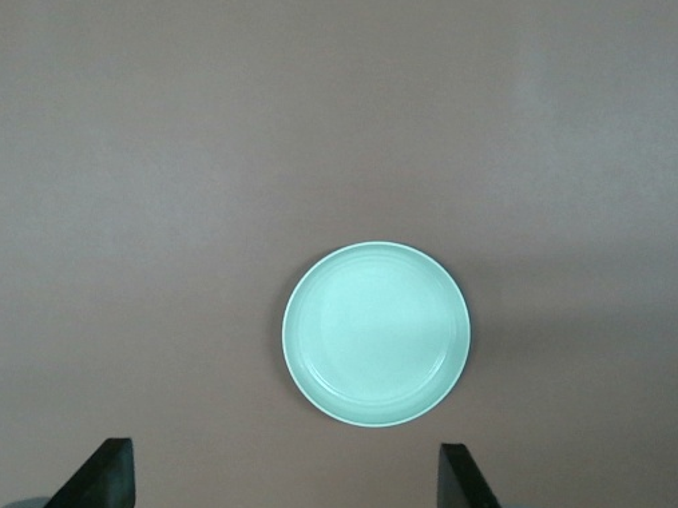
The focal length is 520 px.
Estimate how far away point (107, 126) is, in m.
0.56
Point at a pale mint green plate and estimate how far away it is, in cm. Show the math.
Position in the image: (376, 321)
Edges: (282, 334), (470, 334)
Apparent size = 470 − 282 = 188 px
True size ≈ 20.0 cm
Distance = focal length × true size ÷ apparent size = 520 × 20.0 ÷ 188 = 55.3 cm
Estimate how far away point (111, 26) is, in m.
0.55
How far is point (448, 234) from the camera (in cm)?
56.9
